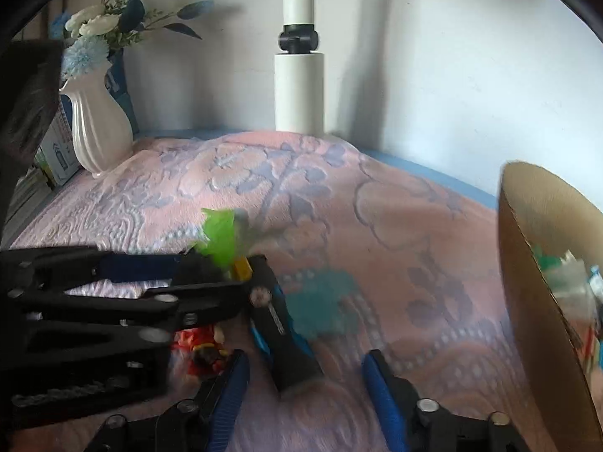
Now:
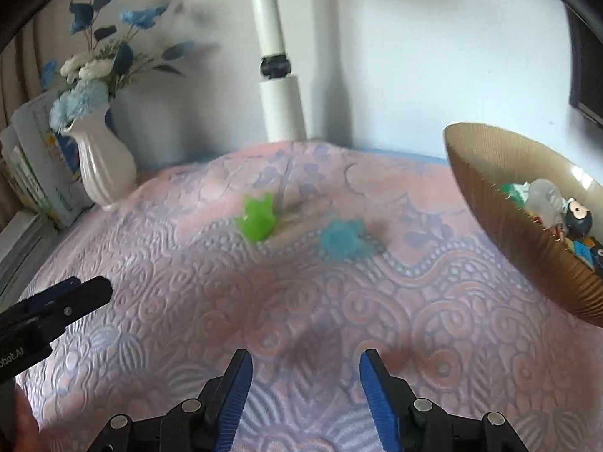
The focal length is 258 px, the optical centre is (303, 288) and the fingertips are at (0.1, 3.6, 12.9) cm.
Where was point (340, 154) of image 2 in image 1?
[358, 162]
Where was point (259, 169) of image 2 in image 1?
[251, 165]
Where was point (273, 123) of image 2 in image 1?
[284, 107]
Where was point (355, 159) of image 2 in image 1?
[375, 174]
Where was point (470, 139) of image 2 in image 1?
[525, 184]
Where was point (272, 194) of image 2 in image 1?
[255, 206]
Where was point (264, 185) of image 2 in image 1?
[248, 190]
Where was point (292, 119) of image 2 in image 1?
[309, 106]
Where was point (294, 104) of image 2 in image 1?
[314, 89]
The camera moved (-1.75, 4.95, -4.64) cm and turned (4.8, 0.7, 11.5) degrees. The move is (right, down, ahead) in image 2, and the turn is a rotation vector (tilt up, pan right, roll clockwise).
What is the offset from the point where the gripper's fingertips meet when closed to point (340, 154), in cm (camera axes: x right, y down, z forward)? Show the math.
Same point in image 1: (358, 162)
Lens distortion: too large to triangulate
Estimated depth ≈ 25.5 cm
Right of the camera ≈ 4.2 cm
Down from the camera ≈ -14.8 cm
Offset = (right, down, depth) - fingertips = (4.2, -14.8, 25.5) - (0.1, 3.6, 12.9) = (4.1, -18.4, 12.6) cm
Between the fingers? no
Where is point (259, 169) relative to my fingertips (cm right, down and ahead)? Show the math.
Same point in image 1: (251, 165)
Lens distortion: large, but it mostly cancels out here
Corrected for the turn = (251, 165) rotated by (-4.8, -0.7, -11.5) degrees = (229, 203)
Parallax in y = 203 - 169 = 34 px
Pixels from centre = 203 - 288 = -85 px
Depth = (focal length · move down - pixels from centre · move ahead) / parallax = (258 · 4.95 - (-85) · (-4.64)) / 34 = (1277.1 - 394.4) / 34 = 882.7 / 34 = 26.0 cm
Right of the camera ≈ -4.9 cm
Down from the camera ≈ -13.1 cm
Offset = (right, down, depth) - fingertips = (-4.9, -13.1, 26.0) - (0.1, 3.6, 12.9) = (-5.0, -16.7, 13.1) cm
Between the fingers? no
